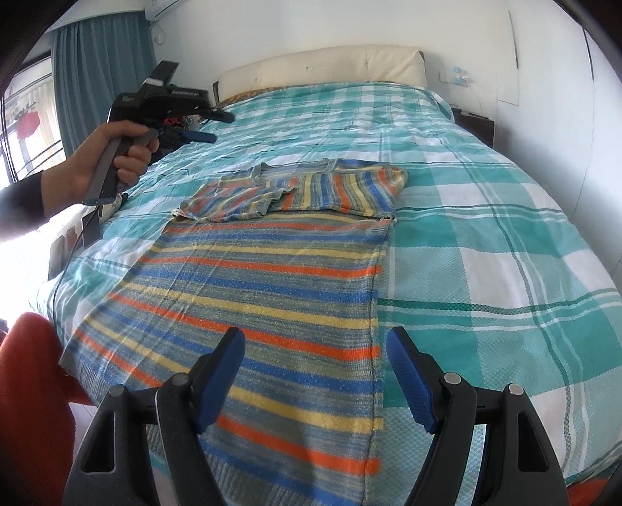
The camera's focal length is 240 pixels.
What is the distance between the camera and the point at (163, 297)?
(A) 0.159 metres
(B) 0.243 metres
(B)
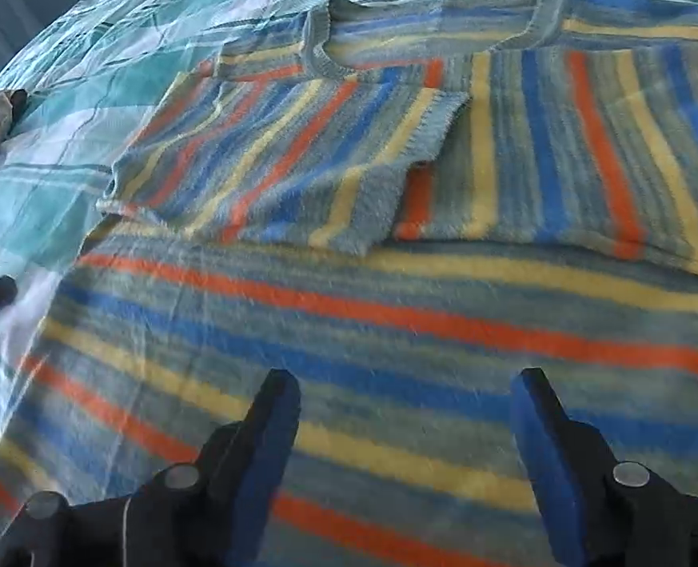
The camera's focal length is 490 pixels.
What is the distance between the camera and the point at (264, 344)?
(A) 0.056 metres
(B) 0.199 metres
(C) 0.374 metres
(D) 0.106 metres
(B)
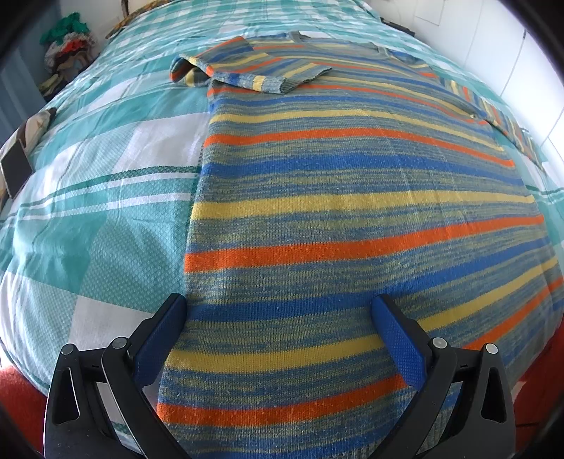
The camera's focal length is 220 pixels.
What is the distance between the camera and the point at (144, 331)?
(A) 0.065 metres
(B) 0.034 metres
(A)
